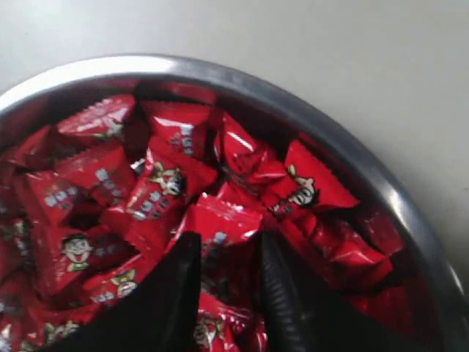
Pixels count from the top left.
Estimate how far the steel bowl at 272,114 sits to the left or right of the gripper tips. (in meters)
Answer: Right 0.014 m
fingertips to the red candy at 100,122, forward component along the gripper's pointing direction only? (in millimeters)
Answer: 35 mm
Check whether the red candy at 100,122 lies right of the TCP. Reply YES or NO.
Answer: NO
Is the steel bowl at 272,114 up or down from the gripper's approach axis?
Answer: Up
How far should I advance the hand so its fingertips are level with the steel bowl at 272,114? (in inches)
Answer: 0.6 in
